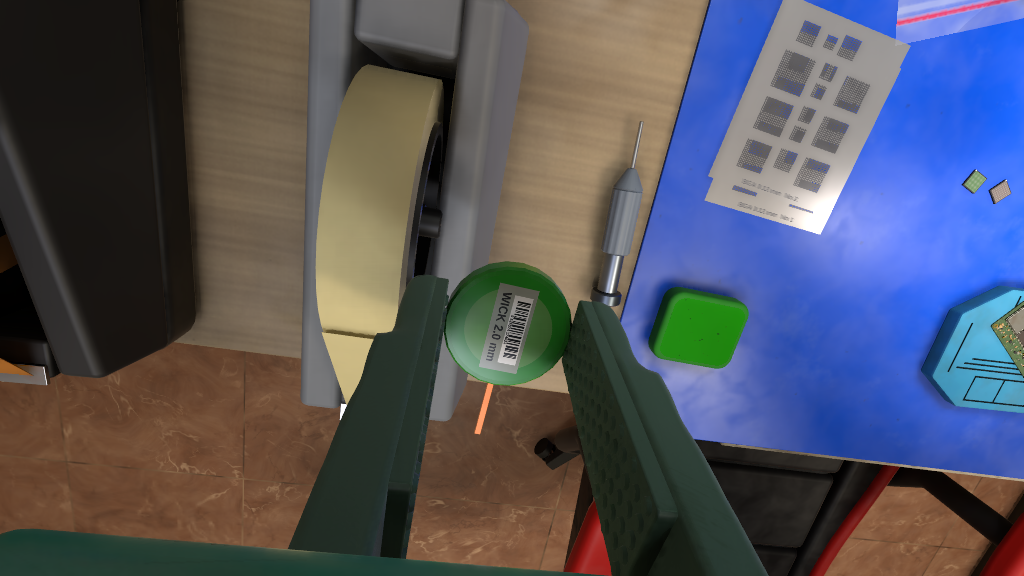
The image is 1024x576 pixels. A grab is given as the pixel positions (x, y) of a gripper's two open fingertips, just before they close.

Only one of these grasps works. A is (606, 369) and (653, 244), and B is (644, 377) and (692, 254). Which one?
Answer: B

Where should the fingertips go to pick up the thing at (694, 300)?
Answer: [[638, 313], [745, 334]]

